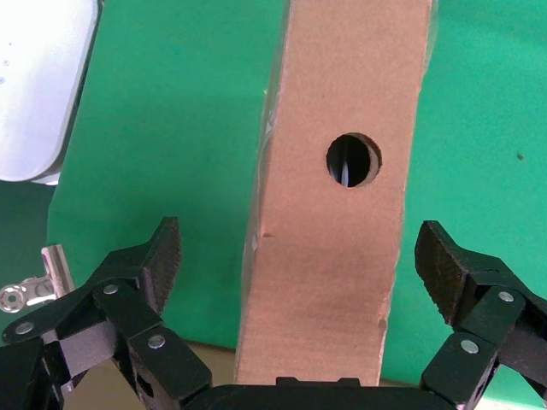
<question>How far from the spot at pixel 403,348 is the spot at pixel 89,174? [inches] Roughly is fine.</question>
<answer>14in</answer>
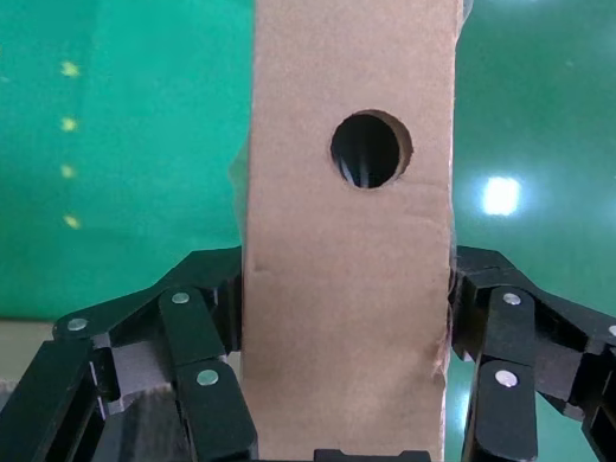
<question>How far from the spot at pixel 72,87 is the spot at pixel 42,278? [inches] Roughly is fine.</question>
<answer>7in</answer>
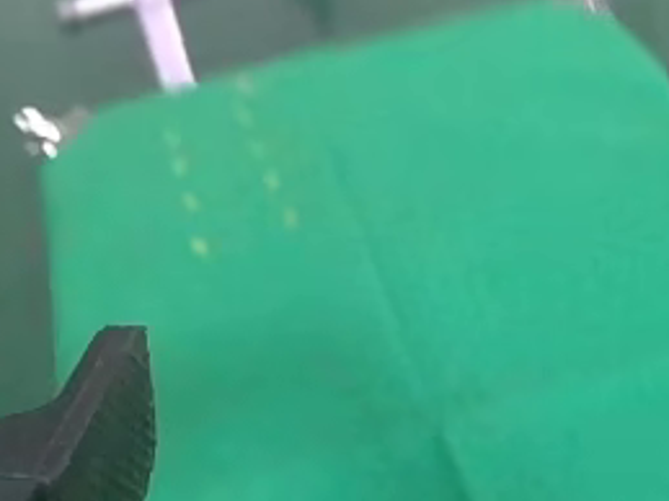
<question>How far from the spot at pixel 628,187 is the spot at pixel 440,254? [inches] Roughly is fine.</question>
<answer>7in</answer>
